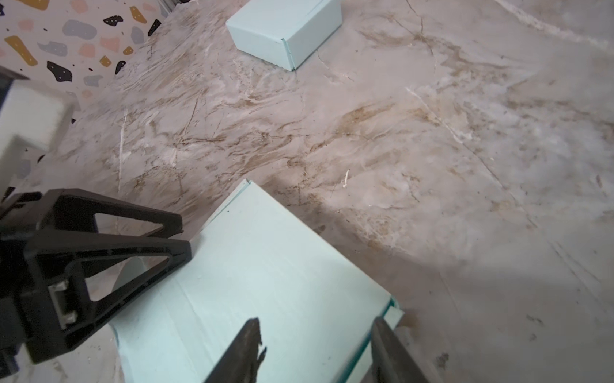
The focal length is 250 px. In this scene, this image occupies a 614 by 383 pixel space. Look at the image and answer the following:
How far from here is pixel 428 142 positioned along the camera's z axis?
22.0 cm

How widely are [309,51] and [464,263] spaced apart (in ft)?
1.002

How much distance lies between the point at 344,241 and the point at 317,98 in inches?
6.87

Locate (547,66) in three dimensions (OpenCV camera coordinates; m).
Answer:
(0.216, -0.105, 0.213)

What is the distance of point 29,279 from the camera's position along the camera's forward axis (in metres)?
0.136

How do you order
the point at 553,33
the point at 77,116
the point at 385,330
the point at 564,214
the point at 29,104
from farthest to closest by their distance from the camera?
the point at 77,116 → the point at 553,33 → the point at 564,214 → the point at 29,104 → the point at 385,330

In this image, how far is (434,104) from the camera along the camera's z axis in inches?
9.33

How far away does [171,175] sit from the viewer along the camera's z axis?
0.329 m

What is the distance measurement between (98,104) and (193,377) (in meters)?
0.595

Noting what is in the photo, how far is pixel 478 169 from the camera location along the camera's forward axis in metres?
0.194

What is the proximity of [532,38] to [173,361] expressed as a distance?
1.291 ft

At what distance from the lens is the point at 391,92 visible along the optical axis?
263 millimetres

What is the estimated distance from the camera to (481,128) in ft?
0.684

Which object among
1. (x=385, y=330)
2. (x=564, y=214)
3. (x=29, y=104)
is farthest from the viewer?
(x=564, y=214)

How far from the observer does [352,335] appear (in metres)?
0.132

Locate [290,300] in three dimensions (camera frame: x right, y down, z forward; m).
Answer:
(-0.010, 0.063, 0.152)

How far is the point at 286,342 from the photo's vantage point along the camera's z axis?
14.1 centimetres

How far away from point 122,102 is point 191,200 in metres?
0.347

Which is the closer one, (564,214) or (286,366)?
(286,366)

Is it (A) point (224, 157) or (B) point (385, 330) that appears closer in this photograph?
(B) point (385, 330)

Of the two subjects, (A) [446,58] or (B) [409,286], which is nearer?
(B) [409,286]

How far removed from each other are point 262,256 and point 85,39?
2.358ft

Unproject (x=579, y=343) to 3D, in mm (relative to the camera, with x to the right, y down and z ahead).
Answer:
(150, 78, 131)
